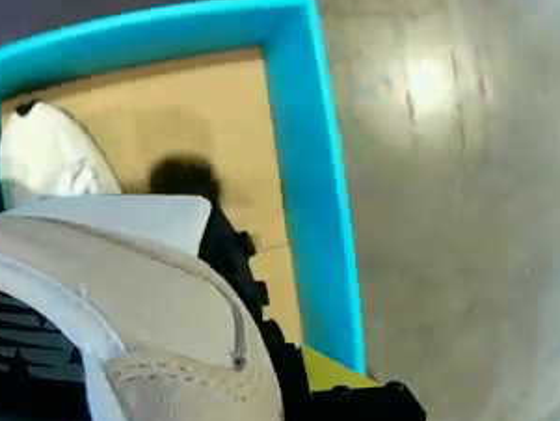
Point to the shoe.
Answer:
[15, 304]

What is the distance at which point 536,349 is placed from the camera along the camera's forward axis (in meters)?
1.958

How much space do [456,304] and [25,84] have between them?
177.4 cm

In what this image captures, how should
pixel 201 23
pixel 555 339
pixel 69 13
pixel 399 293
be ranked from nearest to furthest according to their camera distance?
1. pixel 201 23
2. pixel 69 13
3. pixel 399 293
4. pixel 555 339

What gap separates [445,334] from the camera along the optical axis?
163.8 cm

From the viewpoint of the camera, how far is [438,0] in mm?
1313

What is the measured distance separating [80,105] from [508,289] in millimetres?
2016

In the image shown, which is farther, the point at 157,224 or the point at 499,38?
the point at 499,38

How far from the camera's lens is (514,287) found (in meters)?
1.746

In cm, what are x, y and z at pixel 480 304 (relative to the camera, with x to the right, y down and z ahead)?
(97.1, 45.4, 167.9)

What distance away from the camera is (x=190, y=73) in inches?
14.17

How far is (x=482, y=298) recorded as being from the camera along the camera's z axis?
1675 millimetres

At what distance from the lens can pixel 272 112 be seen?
387mm

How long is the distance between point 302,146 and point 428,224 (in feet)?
4.247

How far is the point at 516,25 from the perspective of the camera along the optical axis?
4.805 feet

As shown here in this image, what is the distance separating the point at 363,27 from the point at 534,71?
1.009 meters

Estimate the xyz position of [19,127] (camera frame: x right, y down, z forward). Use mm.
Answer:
(-218, -69, 271)

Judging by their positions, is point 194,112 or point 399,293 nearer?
point 194,112
